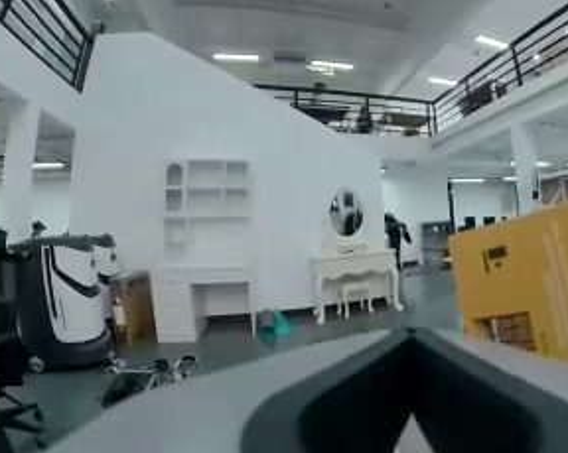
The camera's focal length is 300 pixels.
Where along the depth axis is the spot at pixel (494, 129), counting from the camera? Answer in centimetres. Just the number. 333
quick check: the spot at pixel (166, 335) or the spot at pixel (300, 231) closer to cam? spot at pixel (166, 335)
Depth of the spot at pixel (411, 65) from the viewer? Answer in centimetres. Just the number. 593
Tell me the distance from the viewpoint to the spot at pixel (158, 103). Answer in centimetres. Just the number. 340
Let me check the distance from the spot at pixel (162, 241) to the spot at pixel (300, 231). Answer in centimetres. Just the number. 150
